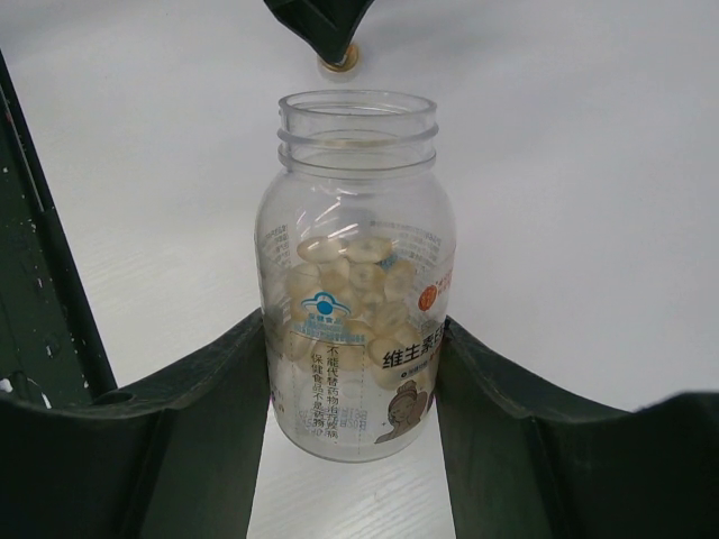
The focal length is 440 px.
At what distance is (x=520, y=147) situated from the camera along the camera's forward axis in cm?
37.5

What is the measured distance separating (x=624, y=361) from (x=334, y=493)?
0.238 meters

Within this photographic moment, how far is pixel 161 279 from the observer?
0.342 metres

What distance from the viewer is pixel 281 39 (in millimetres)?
396

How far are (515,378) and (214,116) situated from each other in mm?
362

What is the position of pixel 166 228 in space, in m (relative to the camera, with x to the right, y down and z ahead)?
(-0.156, -0.033, 0.352)

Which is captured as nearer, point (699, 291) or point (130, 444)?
point (130, 444)

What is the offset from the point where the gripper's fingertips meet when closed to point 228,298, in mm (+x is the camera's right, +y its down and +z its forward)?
(-100, 4, 190)

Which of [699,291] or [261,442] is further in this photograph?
[699,291]

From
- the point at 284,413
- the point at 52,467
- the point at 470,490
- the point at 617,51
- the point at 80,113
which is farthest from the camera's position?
the point at 617,51

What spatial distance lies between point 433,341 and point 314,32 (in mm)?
258

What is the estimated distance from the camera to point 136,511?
2.54 inches

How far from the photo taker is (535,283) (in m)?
0.347

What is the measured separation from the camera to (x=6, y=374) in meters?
0.322

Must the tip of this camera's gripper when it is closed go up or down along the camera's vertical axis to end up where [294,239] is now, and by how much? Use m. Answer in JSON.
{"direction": "up", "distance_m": 0.024}

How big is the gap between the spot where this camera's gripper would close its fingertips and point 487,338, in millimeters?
214

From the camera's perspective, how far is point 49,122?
0.373 meters

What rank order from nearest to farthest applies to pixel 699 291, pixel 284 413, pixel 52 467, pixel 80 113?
1. pixel 52 467
2. pixel 284 413
3. pixel 699 291
4. pixel 80 113

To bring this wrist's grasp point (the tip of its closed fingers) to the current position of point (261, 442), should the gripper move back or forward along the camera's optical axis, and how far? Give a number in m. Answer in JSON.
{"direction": "back", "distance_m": 0.023}

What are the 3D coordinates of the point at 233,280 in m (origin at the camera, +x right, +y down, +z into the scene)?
(-0.100, 0.009, 0.343)

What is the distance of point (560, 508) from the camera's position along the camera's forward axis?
0.187ft

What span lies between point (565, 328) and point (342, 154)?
299mm

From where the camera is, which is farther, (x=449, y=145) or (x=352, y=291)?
(x=449, y=145)

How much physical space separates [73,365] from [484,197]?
345mm

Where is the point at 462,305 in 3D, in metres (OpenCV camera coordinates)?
(0.078, 0.029, 0.341)

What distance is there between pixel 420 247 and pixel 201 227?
0.949 feet

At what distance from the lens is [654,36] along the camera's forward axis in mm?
406
